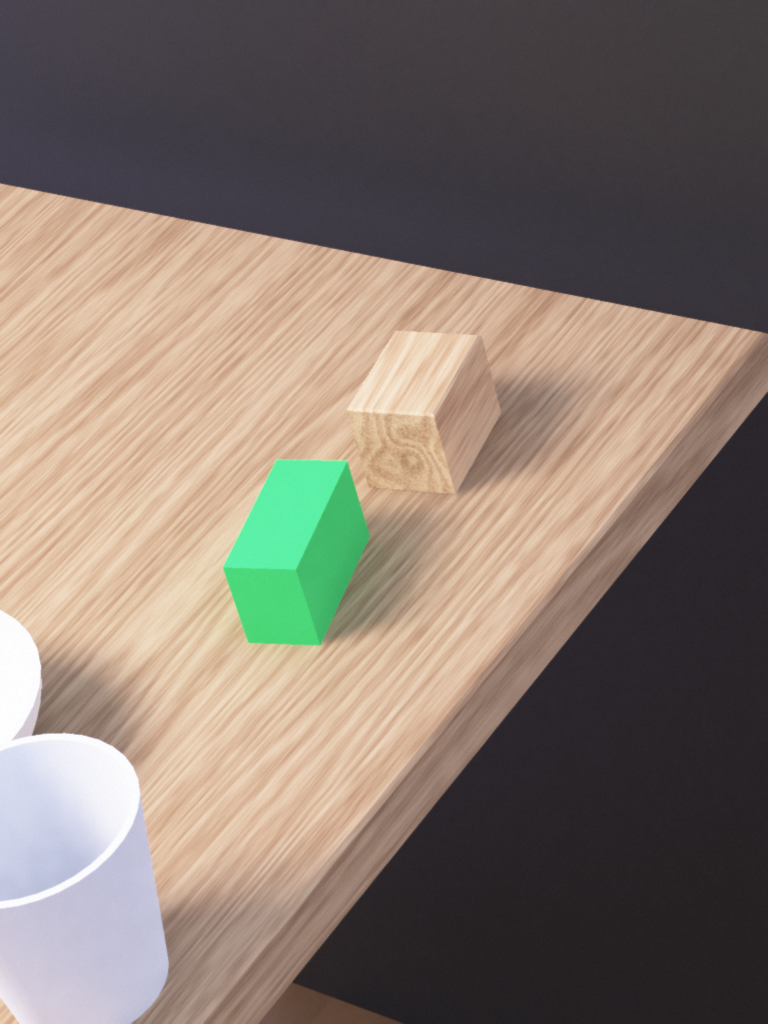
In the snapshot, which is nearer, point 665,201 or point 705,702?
point 665,201

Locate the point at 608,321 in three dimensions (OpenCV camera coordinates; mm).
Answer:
(103, -87, 1389)

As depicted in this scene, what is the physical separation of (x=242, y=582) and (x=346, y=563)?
5.6 cm

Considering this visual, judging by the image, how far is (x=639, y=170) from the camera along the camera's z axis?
1.421 m

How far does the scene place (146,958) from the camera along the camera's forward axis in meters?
1.104

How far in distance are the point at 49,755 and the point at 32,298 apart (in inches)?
17.65

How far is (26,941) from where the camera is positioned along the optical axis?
3.492ft

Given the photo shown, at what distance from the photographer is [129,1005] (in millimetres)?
1107

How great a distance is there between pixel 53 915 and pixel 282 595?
227 millimetres

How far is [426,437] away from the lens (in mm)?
1297

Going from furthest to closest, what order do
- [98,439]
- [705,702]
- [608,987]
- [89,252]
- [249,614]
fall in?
[608,987]
[705,702]
[89,252]
[98,439]
[249,614]

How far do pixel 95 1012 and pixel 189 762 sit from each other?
5.74 inches

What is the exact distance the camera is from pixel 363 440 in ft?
4.307

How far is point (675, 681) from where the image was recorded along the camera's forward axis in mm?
1655

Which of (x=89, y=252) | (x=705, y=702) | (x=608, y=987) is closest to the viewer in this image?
(x=89, y=252)

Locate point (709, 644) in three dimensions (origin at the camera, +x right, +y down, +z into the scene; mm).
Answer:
(174, 71, 1618)

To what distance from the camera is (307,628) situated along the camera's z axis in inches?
49.27

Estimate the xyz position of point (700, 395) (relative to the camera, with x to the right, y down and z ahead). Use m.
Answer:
(0.139, -0.051, 1.330)

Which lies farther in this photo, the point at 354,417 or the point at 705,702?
the point at 705,702

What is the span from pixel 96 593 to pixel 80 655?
40mm

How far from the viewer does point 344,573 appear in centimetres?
127.9

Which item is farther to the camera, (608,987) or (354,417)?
(608,987)

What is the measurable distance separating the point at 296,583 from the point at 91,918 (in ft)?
0.705
